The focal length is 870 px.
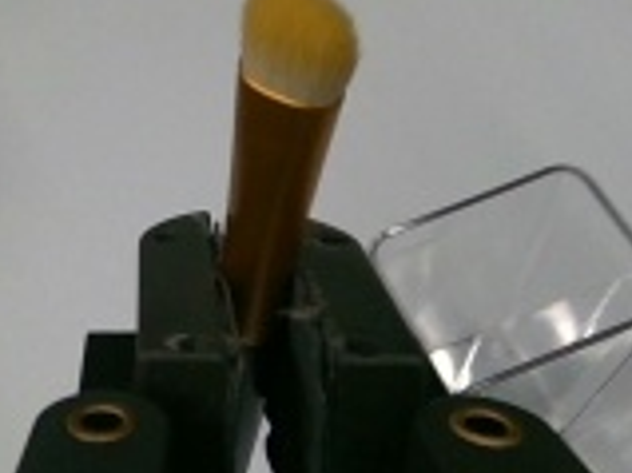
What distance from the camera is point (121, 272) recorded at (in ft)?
1.10

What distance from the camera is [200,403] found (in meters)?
0.08

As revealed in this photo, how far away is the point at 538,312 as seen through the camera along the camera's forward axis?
11.04 inches

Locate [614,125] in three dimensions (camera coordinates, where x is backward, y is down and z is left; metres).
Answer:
(-0.374, -0.045, -0.117)

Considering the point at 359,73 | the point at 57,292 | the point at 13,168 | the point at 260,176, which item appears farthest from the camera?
the point at 359,73

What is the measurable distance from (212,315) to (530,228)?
181 mm

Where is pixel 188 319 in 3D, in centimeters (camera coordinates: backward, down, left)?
(-8.2, 0.8, 1.2)

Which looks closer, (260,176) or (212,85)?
(260,176)

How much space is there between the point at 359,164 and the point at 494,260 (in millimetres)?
111

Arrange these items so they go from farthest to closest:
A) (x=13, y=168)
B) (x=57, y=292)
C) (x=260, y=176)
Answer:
(x=13, y=168), (x=57, y=292), (x=260, y=176)

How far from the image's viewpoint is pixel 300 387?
3.34 inches

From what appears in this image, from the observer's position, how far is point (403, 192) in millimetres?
354

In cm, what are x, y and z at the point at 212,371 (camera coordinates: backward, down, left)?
(-7.7, 1.2, 0.9)

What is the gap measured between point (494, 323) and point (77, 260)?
15.8cm

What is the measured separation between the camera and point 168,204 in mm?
350

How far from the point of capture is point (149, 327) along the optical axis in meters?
0.08

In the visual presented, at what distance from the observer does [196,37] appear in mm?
396

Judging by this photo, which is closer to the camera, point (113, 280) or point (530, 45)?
point (113, 280)

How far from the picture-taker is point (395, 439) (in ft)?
0.26

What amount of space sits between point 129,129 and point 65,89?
0.131 ft

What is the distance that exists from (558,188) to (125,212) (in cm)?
17.8

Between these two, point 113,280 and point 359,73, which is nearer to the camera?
point 113,280

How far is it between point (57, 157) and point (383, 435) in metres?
0.31
